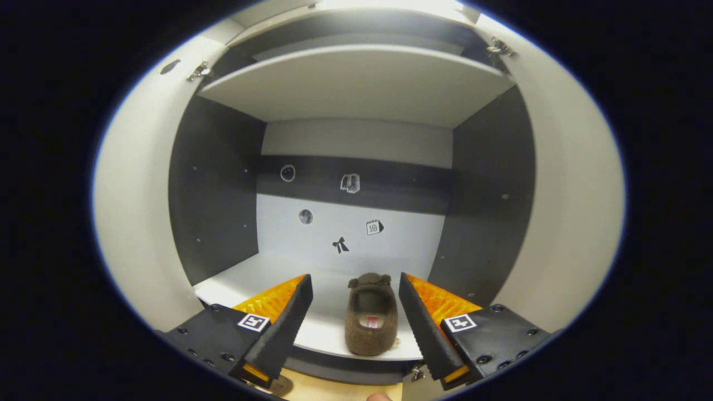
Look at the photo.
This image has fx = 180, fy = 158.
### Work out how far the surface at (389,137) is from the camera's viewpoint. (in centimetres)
37.9 cm.

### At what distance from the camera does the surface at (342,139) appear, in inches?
Depth: 15.6 in.

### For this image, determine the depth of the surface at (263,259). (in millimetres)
That's 448 mm.

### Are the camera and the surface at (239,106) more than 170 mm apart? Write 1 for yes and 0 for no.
1

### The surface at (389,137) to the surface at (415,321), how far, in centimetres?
The distance is about 39.3 cm.

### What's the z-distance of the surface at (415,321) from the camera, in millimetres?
Roughly 91 mm.

